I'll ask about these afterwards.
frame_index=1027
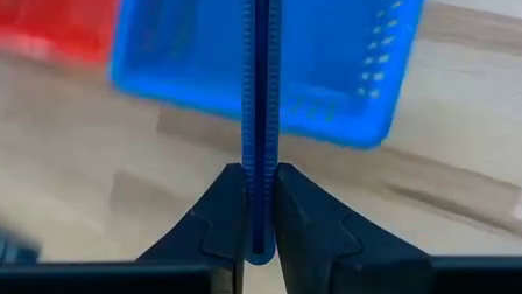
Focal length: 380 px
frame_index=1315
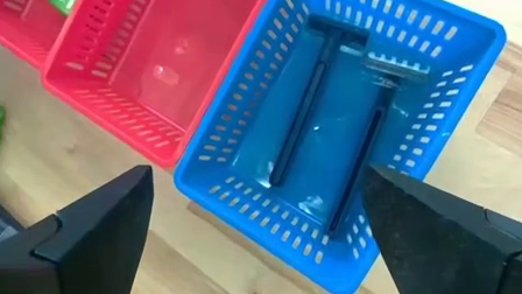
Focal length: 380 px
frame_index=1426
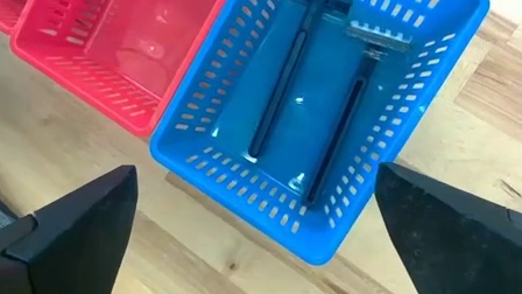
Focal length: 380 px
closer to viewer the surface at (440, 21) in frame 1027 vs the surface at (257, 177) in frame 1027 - The surface at (257, 177) in frame 1027
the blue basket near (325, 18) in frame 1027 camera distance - 19.1 cm
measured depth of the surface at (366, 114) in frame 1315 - 25.0 cm
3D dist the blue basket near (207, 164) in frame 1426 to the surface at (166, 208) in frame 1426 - 6.8 cm
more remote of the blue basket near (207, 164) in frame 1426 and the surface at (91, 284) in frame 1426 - The blue basket near (207, 164) in frame 1426
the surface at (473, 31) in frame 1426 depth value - 18.3 cm
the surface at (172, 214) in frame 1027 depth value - 22.4 cm
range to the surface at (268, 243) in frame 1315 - 20.6 cm
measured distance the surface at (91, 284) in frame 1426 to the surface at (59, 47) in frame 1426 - 22.2 cm
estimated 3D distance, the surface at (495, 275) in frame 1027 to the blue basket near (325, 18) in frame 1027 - 17.2 cm
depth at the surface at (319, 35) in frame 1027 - 19.3 cm
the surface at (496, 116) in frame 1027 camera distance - 18.6 cm
